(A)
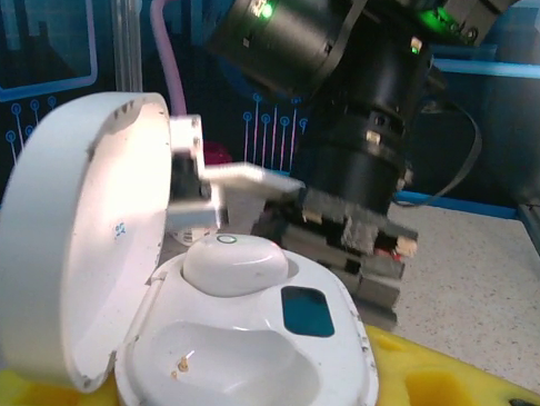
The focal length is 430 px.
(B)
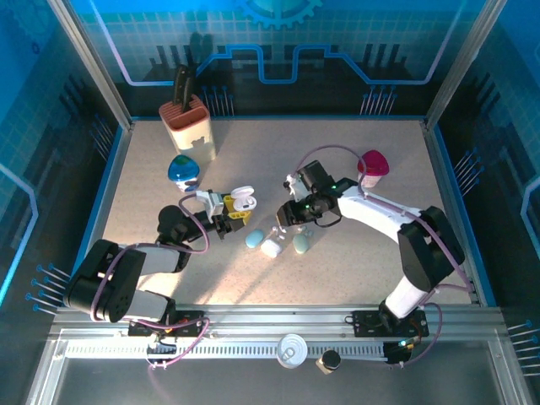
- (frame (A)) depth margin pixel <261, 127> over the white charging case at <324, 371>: 75 cm
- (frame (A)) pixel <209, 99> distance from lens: 83 cm
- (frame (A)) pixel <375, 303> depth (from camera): 20 cm
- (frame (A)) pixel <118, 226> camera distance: 8 cm
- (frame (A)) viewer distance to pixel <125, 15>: 79 cm
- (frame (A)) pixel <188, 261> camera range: 9 cm
